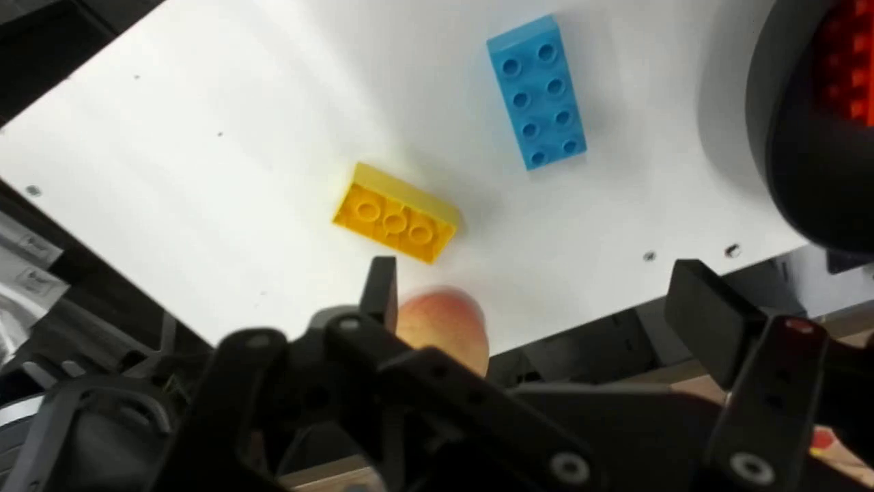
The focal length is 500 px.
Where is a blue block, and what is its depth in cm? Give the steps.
Location: (526, 52)
Edge pixels: (519, 27), (561, 159)
Span in the image = sqrt((561 - 519)^2 + (159 - 27)^2) = 139 px
Actual span: about 6.8 cm
Distance from the camera = focal length * actual span / span in the image = 500 * 6.8 / 139 = 24.5 cm
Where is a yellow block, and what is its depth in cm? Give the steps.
Location: (386, 210)
Edge pixels: (347, 192), (451, 237)
Span in the image = sqrt((451 - 347)^2 + (237 - 192)^2) = 113 px
Actual span: about 6.5 cm
Distance from the camera = focal length * actual span / span in the image = 500 * 6.5 / 113 = 28.8 cm
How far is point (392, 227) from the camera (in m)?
0.292
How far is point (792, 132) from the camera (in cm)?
24.8
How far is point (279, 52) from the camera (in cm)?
25.5
